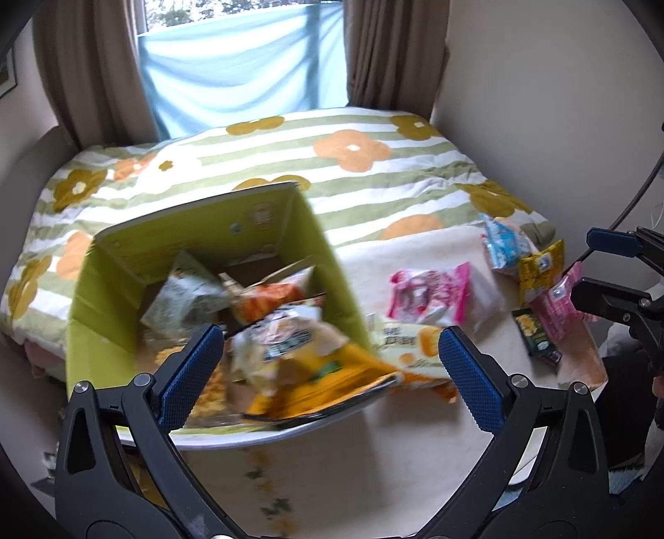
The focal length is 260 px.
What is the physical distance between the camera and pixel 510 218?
0.634 metres

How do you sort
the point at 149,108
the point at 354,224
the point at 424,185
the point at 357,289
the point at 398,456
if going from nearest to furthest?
1. the point at 398,456
2. the point at 357,289
3. the point at 354,224
4. the point at 424,185
5. the point at 149,108

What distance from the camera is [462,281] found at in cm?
31.3

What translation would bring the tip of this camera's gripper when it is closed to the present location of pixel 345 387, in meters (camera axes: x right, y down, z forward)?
(0.010, 0.066, 0.042)

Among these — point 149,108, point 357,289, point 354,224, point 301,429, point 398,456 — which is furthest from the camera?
point 149,108

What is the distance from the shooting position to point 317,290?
286mm

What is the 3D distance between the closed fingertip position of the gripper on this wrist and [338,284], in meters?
0.110

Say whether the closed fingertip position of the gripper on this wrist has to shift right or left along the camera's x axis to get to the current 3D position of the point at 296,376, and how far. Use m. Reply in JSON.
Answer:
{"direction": "left", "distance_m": 0.027}

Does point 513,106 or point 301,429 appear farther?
point 513,106

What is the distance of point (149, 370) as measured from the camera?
25.0cm

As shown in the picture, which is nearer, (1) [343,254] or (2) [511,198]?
(1) [343,254]

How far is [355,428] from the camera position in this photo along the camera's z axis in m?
0.243

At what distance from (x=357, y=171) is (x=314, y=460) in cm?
80.3

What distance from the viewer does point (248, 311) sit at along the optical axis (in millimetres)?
251

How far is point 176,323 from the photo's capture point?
248 millimetres

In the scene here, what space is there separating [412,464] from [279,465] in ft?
0.504

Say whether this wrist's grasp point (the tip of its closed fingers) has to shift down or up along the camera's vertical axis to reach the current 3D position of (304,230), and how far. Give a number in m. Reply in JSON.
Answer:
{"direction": "up", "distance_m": 0.061}

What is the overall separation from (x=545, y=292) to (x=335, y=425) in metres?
0.382

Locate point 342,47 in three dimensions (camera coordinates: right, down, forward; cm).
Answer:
(5.7, -112.7, 107.1)

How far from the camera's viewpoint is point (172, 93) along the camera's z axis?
3.218 feet

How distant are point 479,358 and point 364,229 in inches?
23.04

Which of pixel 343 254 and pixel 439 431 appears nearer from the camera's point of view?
pixel 439 431

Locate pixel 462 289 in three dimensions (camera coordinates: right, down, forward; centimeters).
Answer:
(17.0, 4.8, 30.0)

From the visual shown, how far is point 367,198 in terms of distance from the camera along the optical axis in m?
0.750

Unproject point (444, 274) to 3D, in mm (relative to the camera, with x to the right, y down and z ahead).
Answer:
(150, 29, 319)

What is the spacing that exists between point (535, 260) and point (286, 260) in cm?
39.5

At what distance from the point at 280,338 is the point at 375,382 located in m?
0.079
